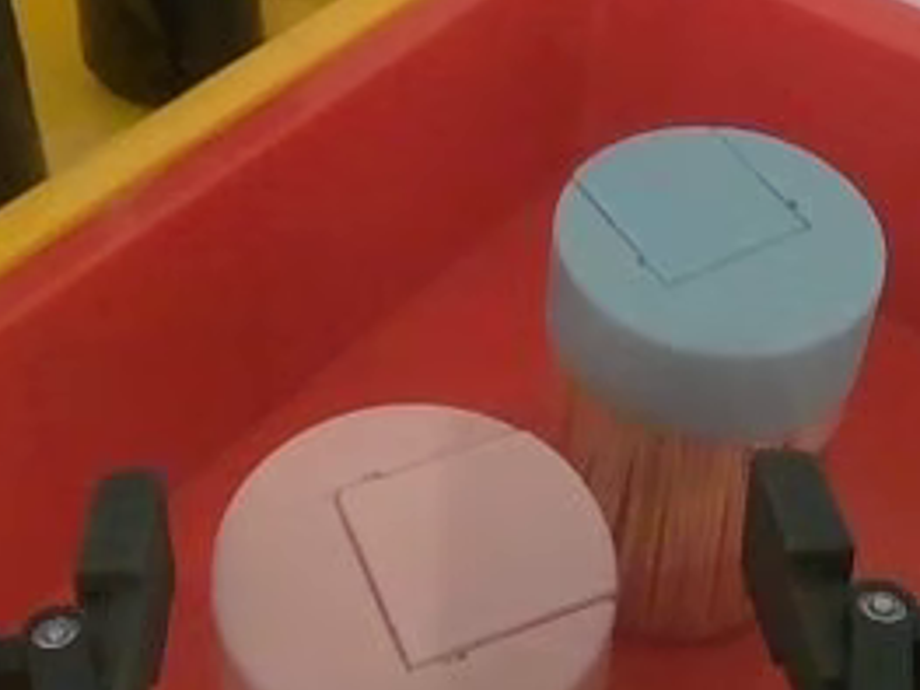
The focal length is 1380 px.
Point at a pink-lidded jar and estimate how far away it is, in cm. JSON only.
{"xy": [411, 586], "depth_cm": 16.4}
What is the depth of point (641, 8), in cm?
30.7
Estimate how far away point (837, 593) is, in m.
0.154
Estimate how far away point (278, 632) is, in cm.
16.1
